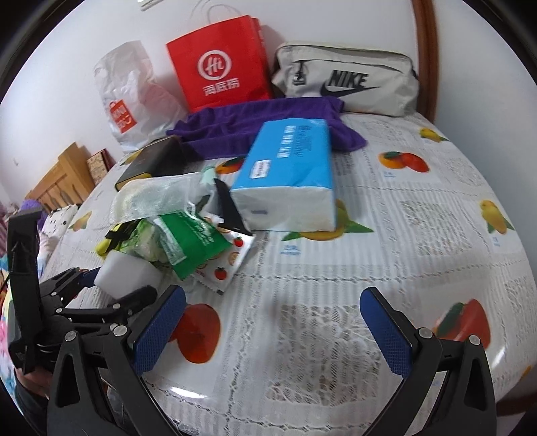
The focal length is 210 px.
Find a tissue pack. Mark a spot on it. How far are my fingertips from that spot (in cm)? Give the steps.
Where the fingertips would meet: at (274, 285), depth ≈ 12.9 cm
Tissue pack: at (282, 186), depth ≈ 16.4 cm
Ahead = object depth - fingertip depth = 16.4 - 12.9 = 3.5 cm
Right of the fingertips ≈ 0.7 cm
Down from the fingertips ≈ -7.0 cm
Distance = sqrt(ahead^2 + right^2 + down^2) = sqrt(3.5^2 + 0.7^2 + (-7.0)^2) = 7.9 cm
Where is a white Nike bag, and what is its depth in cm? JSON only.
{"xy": [372, 80], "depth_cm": 33.4}
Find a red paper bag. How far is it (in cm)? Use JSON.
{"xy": [221, 64], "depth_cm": 37.8}
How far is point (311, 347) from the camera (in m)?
0.13
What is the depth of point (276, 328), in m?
0.14
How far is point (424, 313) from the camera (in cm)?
12.2
